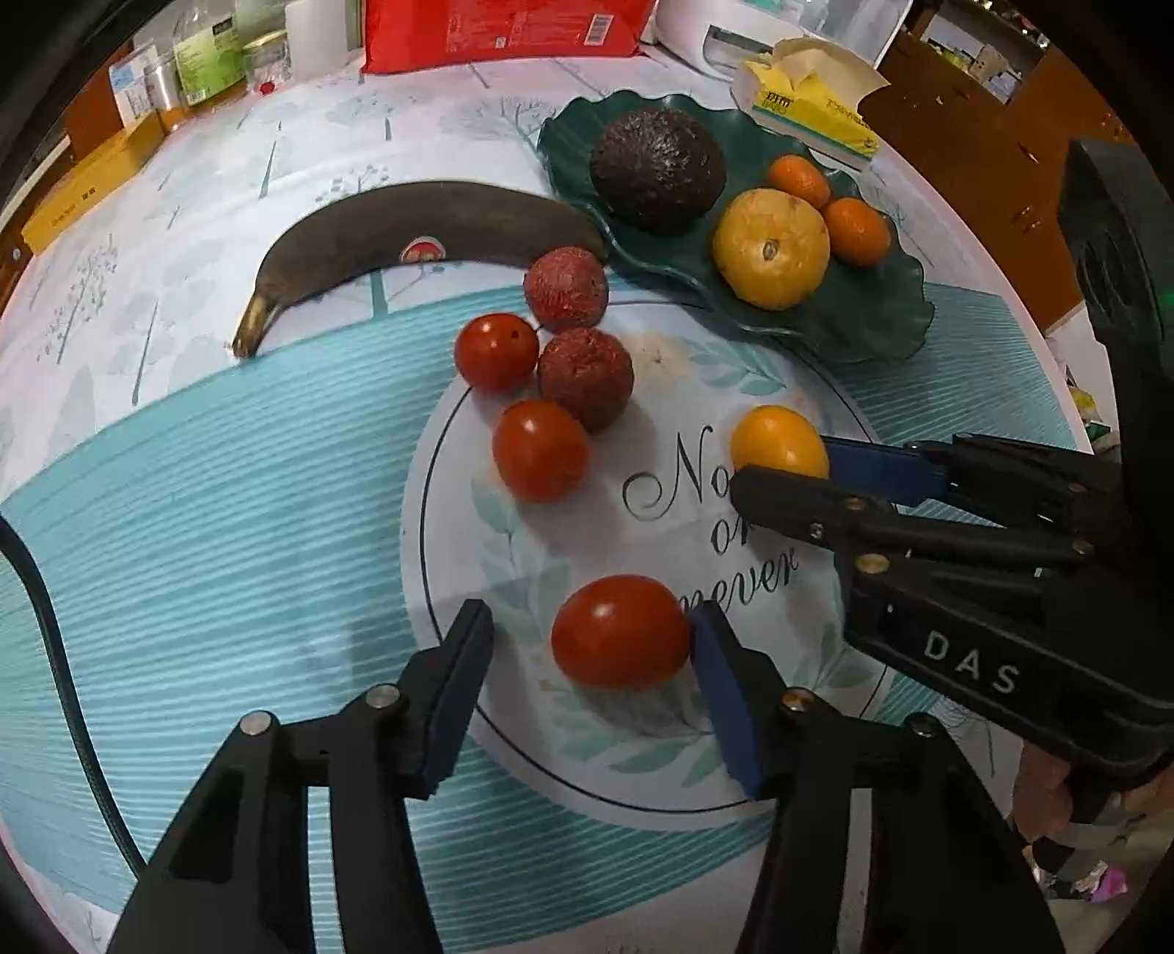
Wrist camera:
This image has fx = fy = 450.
Which of the small orange near (858, 233) or the tomato near (621, 634) would a right-to-left scan of the image pass over first?

the small orange

First claim: the small orange near (858, 233) is closer to the camera than the tomato near (621, 634). Second claim: the tomato near (621, 634) is closer to the camera than the small orange near (858, 233). Which should be rejected, the second claim or the first claim?

the first claim

If the photo were rotated 180 degrees, would the tomato near (621, 634) be to the right or left of the small orange near (858, 233)?

right

